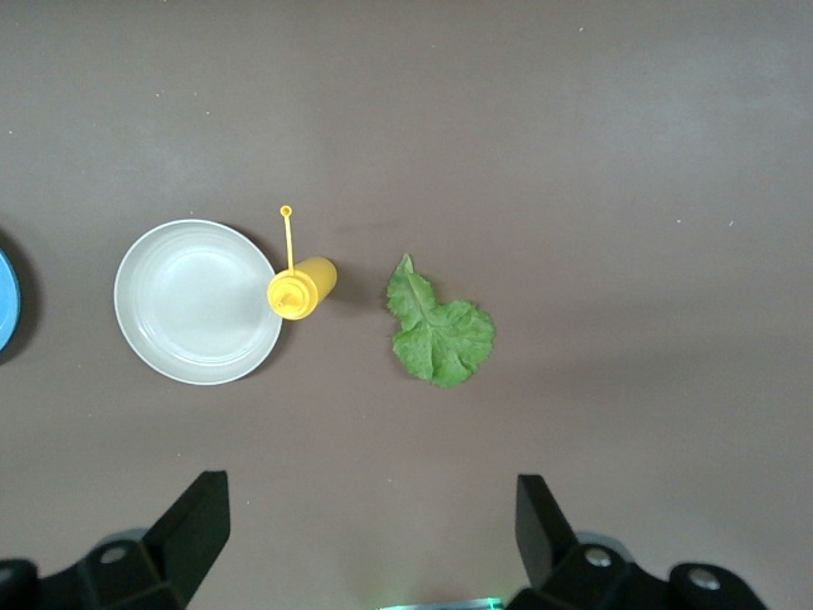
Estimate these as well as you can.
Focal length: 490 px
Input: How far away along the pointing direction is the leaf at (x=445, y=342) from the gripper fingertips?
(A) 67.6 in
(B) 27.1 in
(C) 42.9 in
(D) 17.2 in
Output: D
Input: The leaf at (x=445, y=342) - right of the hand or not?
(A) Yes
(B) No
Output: A
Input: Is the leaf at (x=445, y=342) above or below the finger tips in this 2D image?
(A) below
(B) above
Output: B
